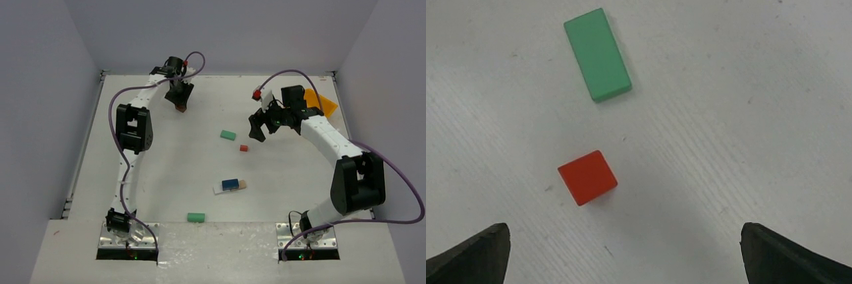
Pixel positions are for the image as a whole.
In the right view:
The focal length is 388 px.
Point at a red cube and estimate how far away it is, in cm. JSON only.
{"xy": [587, 177], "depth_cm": 26.4}
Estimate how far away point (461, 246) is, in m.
0.115
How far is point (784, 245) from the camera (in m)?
0.114
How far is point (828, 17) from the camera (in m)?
0.263
